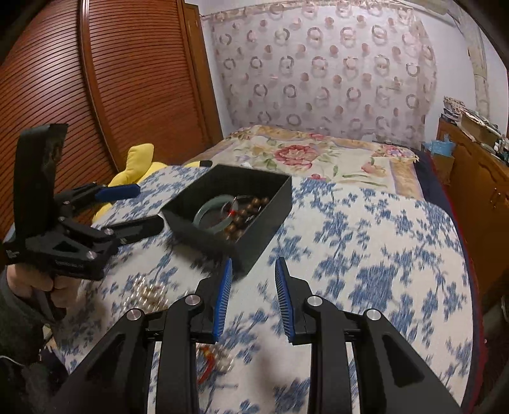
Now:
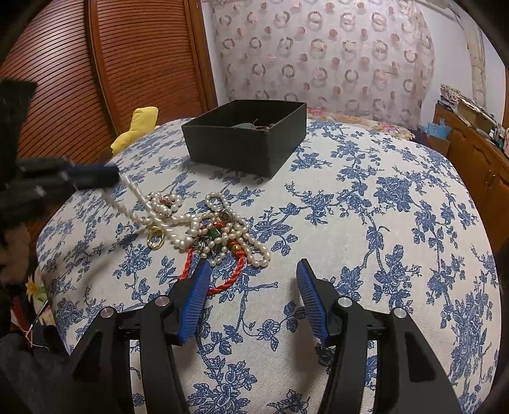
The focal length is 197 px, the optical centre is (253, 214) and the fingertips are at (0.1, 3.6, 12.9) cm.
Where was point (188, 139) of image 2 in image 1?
[167, 222]
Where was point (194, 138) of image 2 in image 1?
[173, 224]
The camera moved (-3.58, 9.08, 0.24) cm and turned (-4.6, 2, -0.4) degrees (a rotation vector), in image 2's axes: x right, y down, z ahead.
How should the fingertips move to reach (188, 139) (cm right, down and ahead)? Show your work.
In image 1: (167, 222)
Lens distortion: too large to triangulate
Estimated depth ≈ 23.9 cm
Right of the camera ≈ -8.8 cm
Down from the camera ≈ -10.0 cm
Offset = (right, down, depth) - fingertips = (-8.8, -10.0, 23.9) - (0.1, 3.6, 12.9) = (-8.9, -13.6, 11.0) cm
Would closing now pinch that exact spot? no
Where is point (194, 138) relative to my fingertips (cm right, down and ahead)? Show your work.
In image 1: (173, 224)
Lens distortion: too large to triangulate
Estimated depth ≈ 23.1 cm
Right of the camera ≈ -7.5 cm
Down from the camera ≈ -9.8 cm
Offset = (right, down, depth) - fingertips = (-7.5, -9.8, 23.1) - (0.1, 3.6, 12.9) = (-7.6, -13.4, 10.2) cm
Would closing now pinch that exact spot? no
